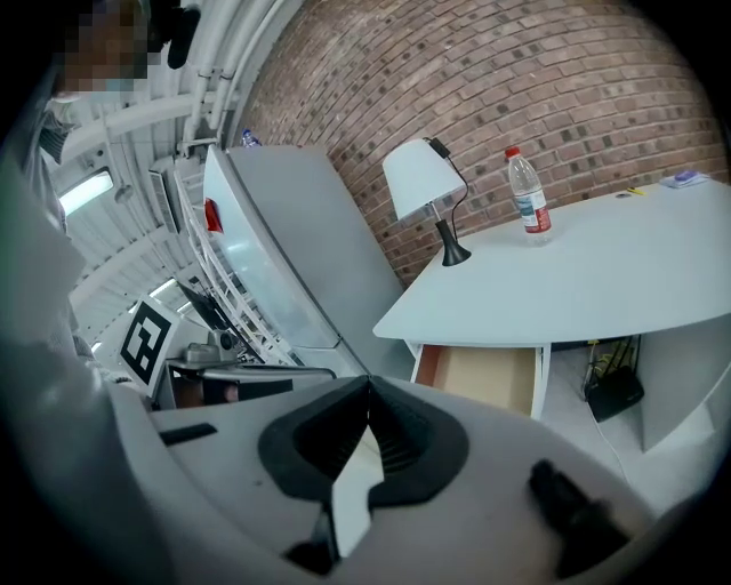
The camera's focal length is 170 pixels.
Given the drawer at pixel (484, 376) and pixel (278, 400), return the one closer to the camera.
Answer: Pixel (278, 400)
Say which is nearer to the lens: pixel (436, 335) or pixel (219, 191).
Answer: Pixel (436, 335)
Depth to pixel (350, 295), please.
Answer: 69.6 cm
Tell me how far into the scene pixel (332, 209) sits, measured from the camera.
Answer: 73.2 cm
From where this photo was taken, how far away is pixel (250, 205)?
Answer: 47.0 cm
